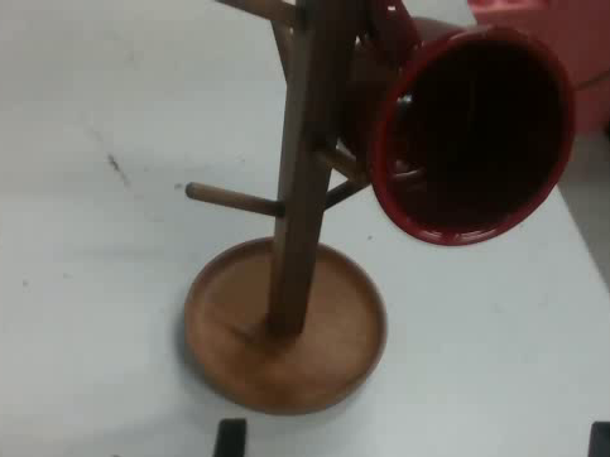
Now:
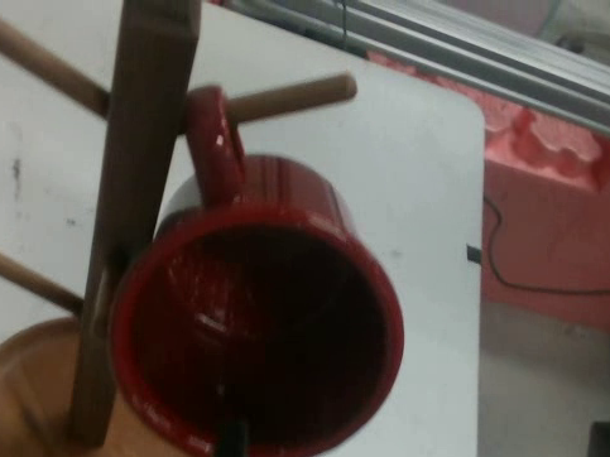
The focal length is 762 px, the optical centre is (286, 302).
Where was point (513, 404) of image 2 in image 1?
hidden
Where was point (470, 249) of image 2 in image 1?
hidden
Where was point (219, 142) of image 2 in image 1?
[391, 9]
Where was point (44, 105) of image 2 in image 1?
[102, 103]
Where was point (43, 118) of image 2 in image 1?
[107, 114]
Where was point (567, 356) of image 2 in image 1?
[571, 165]
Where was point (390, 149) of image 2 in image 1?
hidden
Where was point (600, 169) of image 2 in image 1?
out of view
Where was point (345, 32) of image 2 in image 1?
out of view
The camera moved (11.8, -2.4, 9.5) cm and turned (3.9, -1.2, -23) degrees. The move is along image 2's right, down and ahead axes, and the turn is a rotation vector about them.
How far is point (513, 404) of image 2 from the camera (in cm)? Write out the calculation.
In image 1: hidden, so can't triangulate
Estimated depth ≈ 135.1 cm
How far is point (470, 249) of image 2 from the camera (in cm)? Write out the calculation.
In image 1: hidden, so can't triangulate
Estimated depth ≈ 67.6 cm
